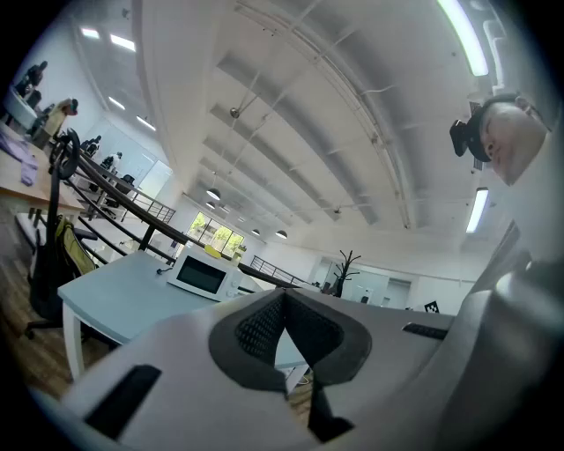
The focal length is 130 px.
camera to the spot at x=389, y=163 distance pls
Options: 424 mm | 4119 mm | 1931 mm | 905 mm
1931 mm
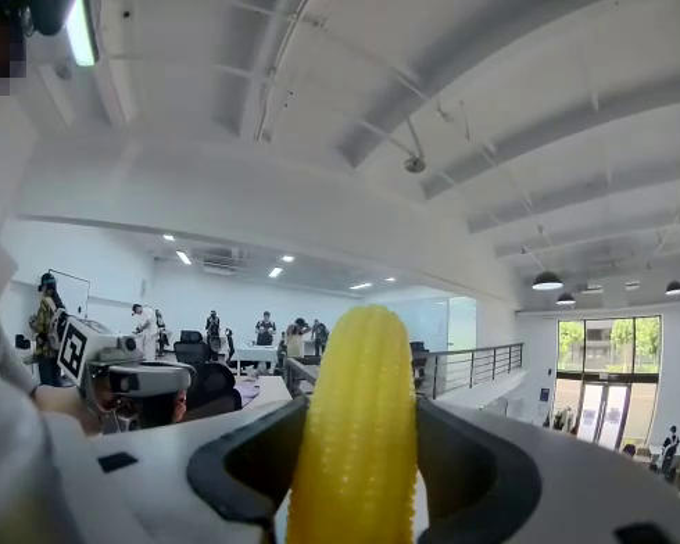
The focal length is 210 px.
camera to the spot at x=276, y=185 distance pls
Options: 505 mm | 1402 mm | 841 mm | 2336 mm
2336 mm
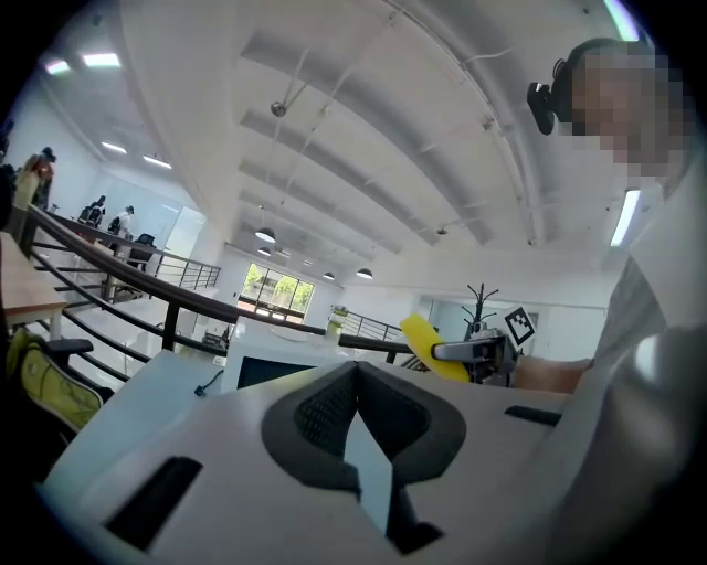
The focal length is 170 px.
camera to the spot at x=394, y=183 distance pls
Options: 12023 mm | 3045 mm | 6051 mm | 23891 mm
3045 mm
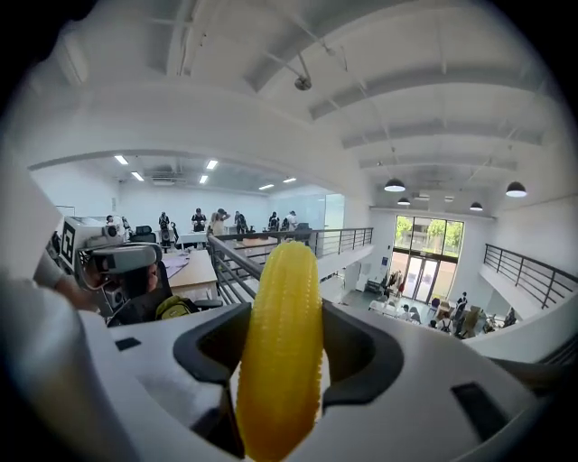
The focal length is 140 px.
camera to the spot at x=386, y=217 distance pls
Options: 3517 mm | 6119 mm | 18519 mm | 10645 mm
6119 mm
